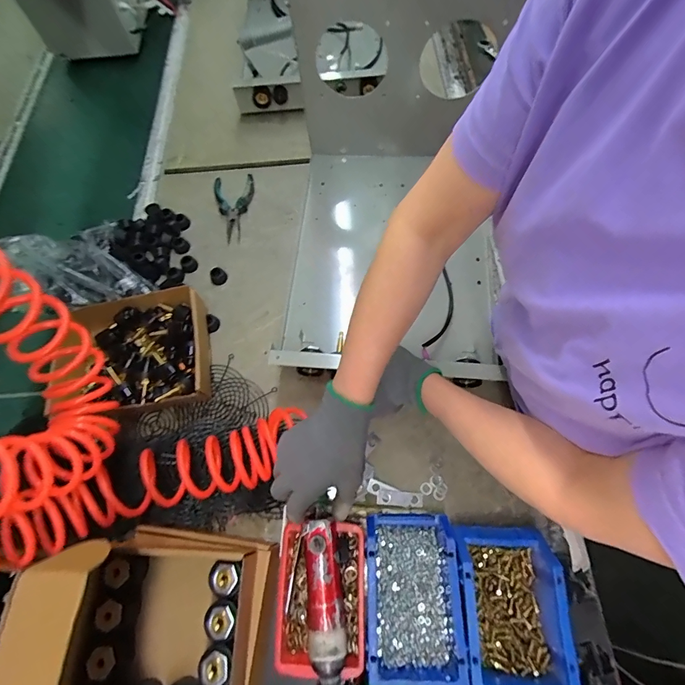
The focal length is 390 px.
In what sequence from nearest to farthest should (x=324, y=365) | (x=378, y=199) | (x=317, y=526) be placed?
1. (x=317, y=526)
2. (x=324, y=365)
3. (x=378, y=199)

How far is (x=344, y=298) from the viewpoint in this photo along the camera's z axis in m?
0.649

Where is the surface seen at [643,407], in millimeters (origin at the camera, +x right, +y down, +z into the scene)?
(162, 35, 208)

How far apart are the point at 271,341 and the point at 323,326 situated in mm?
88

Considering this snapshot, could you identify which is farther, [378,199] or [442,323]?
[378,199]

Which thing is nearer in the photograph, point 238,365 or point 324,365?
point 324,365

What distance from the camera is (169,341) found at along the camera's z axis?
59.1cm

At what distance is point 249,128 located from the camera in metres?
0.816

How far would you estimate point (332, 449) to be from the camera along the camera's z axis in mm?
407

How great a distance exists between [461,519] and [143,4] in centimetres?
122.9

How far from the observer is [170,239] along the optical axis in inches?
27.46

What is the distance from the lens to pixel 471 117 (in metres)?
0.293

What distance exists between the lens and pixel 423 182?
35.8 centimetres

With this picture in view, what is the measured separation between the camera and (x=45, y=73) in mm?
824

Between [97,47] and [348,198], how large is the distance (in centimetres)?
70.5

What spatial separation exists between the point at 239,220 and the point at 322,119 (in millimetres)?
228

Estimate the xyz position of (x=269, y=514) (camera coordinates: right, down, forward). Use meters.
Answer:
(-0.098, 0.229, 0.517)

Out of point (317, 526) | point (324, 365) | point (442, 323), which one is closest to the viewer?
point (317, 526)

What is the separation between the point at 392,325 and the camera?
0.391 metres

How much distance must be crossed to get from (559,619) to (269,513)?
0.352m

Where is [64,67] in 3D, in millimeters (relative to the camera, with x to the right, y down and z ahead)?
(-595, -589, 829)

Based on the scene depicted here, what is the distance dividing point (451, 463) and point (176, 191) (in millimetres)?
691

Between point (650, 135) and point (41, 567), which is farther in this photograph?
point (41, 567)
